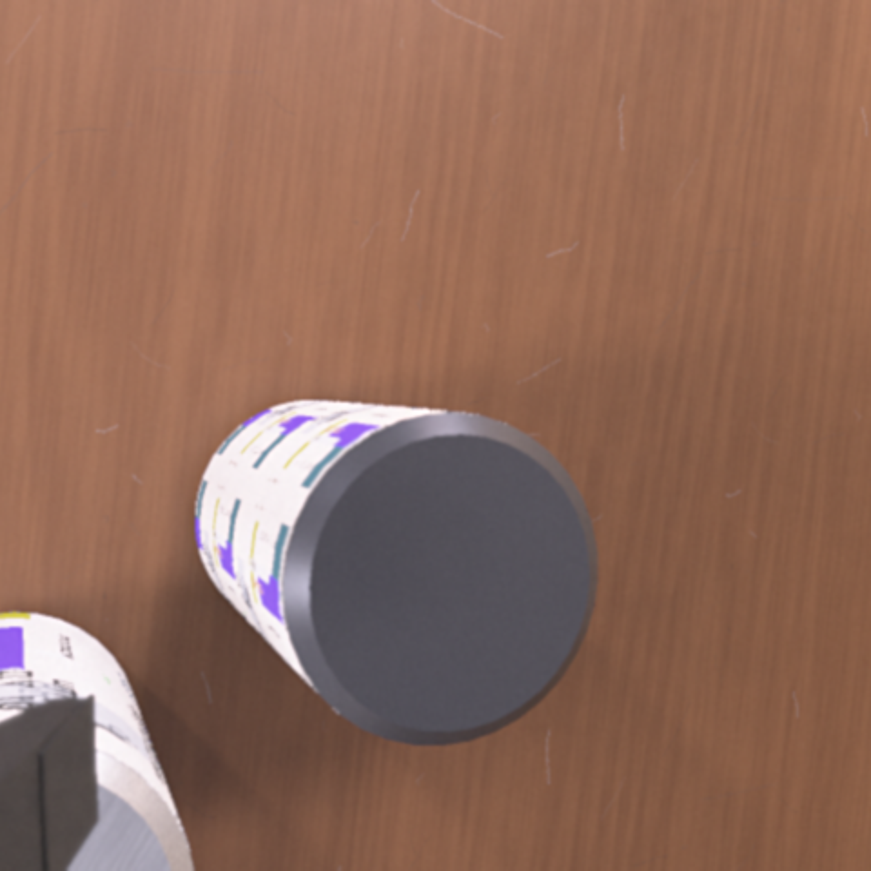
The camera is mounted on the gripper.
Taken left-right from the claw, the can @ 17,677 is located 0.098 m to the left.
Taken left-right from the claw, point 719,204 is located 0.081 m to the right.
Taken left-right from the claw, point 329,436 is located 0.033 m to the left.
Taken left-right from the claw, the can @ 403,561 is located 0.017 m to the left.
